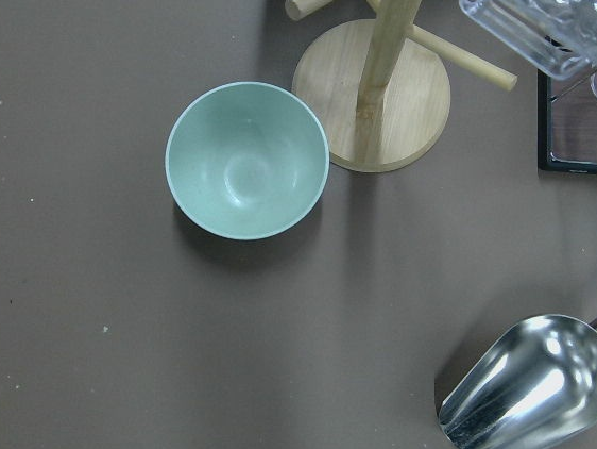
what depth is pixel column 58, row 130 at
Use cm. Just the number.
=> 46.6
How far would I have to move to get from pixel column 235, row 166 to pixel column 420, row 399 in a straight line? Use cm. Just the number.
=> 26.2
Which one is more distant from the lens: pixel column 557, row 14 or pixel column 532, row 78?
=> pixel column 532, row 78
Tell me how far it is between pixel column 557, row 14 and pixel column 532, row 78. Use cm. Just the number.
=> 31.7
How far is pixel column 235, row 166 from me, looking through this camera? Use cm. Just the number.
=> 44.8
Give me the range from the camera to pixel column 420, row 399. Use cm. Just the number.
=> 42.9
In this picture, how far from the camera is pixel column 453, row 31? Use cm. Just the number.
=> 47.8
Is pixel column 222, row 60 out past 69 cm from the camera? Write 1 for yes and 0 for no.
=> 0
